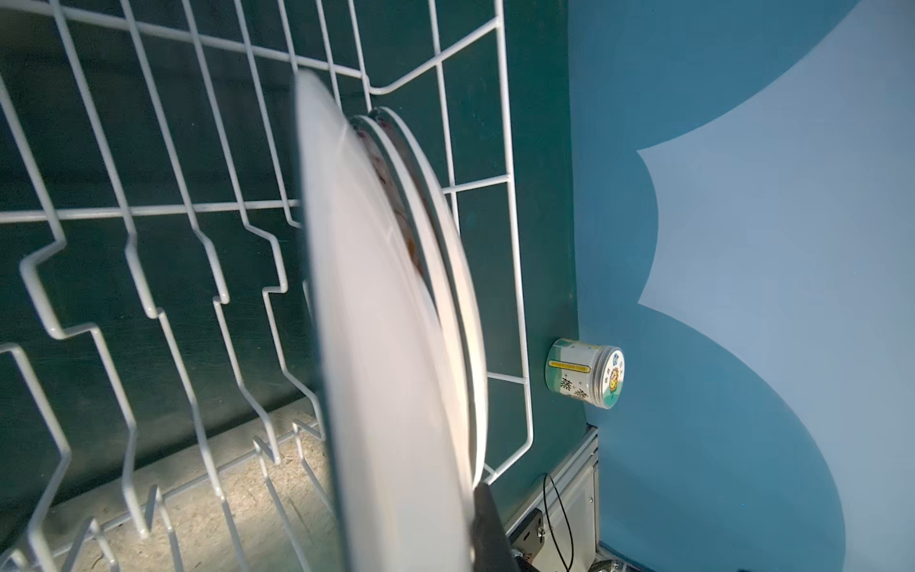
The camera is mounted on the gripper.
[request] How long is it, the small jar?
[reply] approx. 11.7 centimetres
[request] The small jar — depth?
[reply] approx. 45.0 centimetres
